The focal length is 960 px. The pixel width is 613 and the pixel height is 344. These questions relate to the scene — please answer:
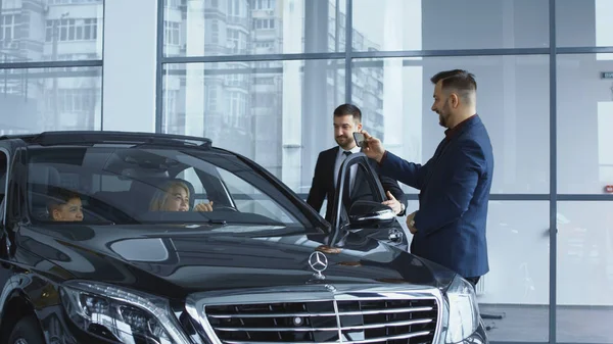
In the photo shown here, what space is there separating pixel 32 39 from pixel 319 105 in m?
3.57

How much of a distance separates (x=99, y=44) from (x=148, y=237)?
281 inches

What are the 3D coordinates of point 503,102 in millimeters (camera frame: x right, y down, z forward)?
(2020, -714, 9883)

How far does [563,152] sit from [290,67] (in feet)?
9.76

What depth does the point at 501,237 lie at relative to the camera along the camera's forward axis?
9.70 m

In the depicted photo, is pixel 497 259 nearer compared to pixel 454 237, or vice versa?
pixel 454 237

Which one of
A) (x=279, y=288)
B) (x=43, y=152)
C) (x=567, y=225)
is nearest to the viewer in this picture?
(x=279, y=288)

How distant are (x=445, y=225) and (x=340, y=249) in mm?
1070

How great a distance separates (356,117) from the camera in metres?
7.20

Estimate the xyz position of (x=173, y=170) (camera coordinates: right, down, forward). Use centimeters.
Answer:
(-70, -1, 508)

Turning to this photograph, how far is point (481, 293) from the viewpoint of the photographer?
9664 mm

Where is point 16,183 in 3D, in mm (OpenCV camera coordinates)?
(-1378, 53, 4578)

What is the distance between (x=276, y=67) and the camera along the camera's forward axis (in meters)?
10.4

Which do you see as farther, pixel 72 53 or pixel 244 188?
pixel 72 53

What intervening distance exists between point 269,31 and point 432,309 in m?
7.04

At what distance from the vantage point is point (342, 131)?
7.16 meters

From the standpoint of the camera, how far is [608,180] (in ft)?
31.6

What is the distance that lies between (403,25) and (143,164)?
5.64 metres

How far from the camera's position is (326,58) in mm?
10164

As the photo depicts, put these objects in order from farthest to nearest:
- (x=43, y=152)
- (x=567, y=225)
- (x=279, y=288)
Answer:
1. (x=567, y=225)
2. (x=43, y=152)
3. (x=279, y=288)

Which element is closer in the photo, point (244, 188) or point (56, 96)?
point (244, 188)

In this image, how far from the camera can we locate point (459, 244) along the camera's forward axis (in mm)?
5078

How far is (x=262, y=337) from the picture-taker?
336cm
